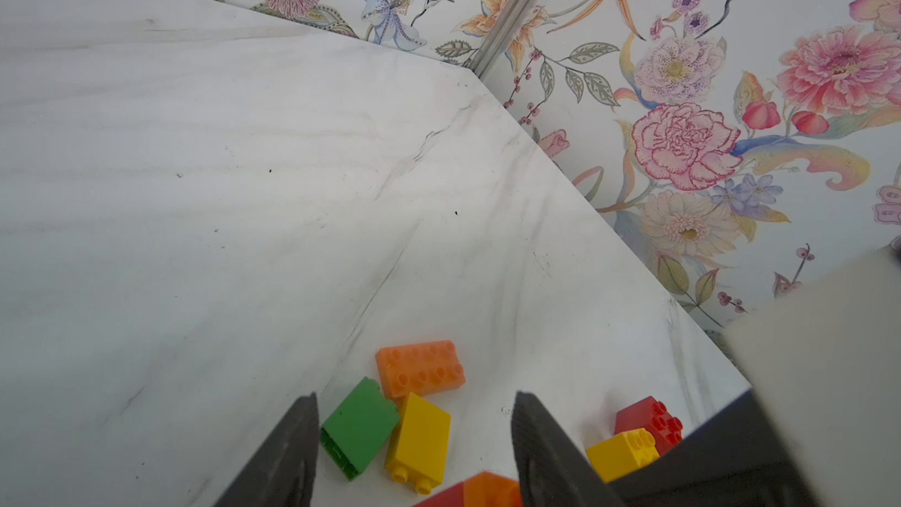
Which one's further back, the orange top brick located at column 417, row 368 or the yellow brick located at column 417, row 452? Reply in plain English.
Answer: Given the orange top brick located at column 417, row 368 and the yellow brick located at column 417, row 452, the farther one from the lens is the orange top brick.
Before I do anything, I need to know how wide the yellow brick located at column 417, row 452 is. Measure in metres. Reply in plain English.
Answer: In reality, the yellow brick located at column 417, row 452 is 0.035 m wide.
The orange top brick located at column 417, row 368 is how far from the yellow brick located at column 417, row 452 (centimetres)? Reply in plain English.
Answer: Measured in 3D, the distance from the yellow brick located at column 417, row 452 to the orange top brick located at column 417, row 368 is 5.1 cm.
